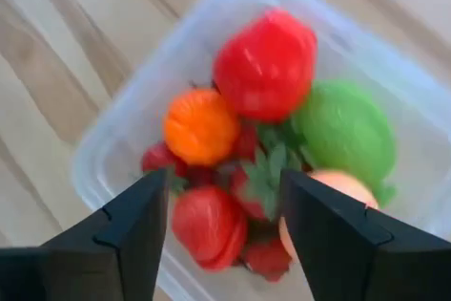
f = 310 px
Prompt: Where does the red ball at [266, 53] sit laterally compared with the fingertips?
[A] right: 23mm
[B] left: 23mm
Response: [A]

Prompt: The red ball at [266, 53] — how far ahead of the fingertips along the approach axis?
[A] 37mm
[B] 136mm
[C] 71mm
Response: [C]

Prompt: In image space from the wrist cam, does the gripper go up or down toward the red ball at [266, 53]?
[A] up
[B] down
Response: [A]

